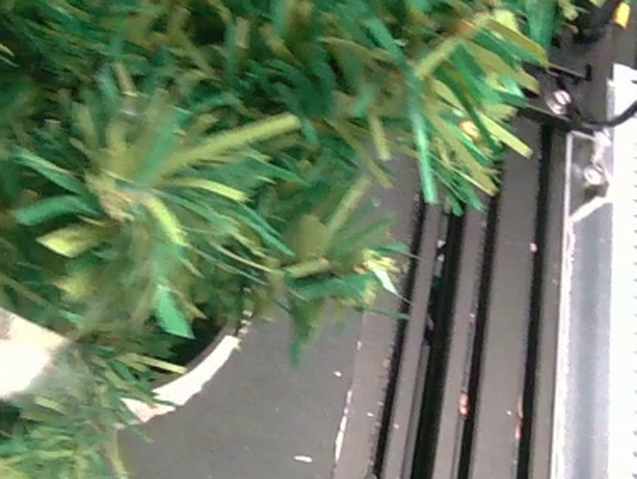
The surface at (x=528, y=171) appears at a camera distance of 40 centimeters.
The surface at (x=218, y=183) has a depth from the camera of 9 centimeters.
The surface at (x=588, y=125) sits 41 centimeters from the camera.
